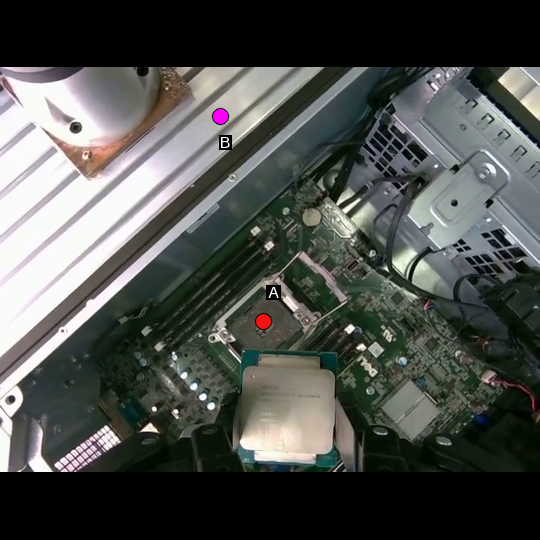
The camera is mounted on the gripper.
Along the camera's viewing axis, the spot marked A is 14 inches out.
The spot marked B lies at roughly 15 inches from the camera.
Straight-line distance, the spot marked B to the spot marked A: 9 inches.
